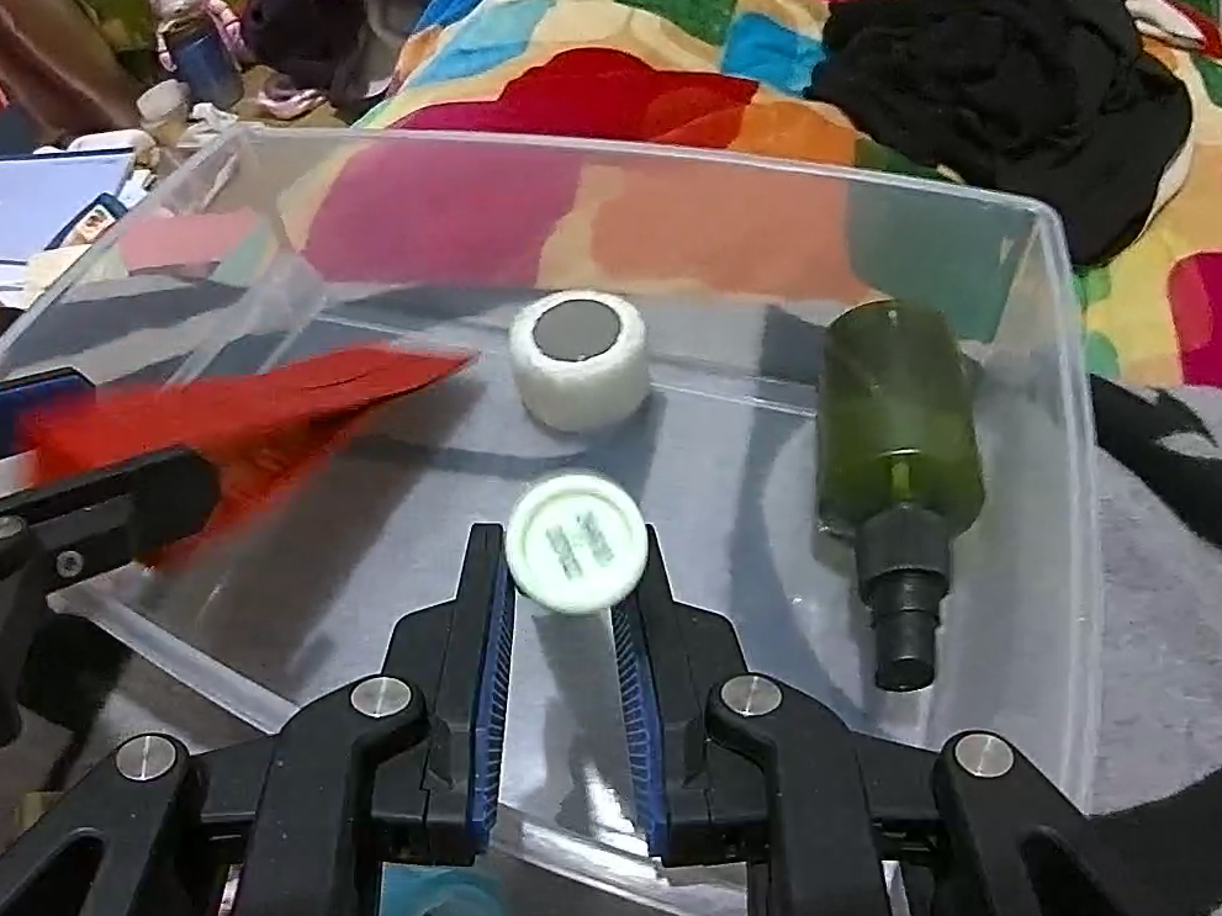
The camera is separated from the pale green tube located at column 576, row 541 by 4 in.
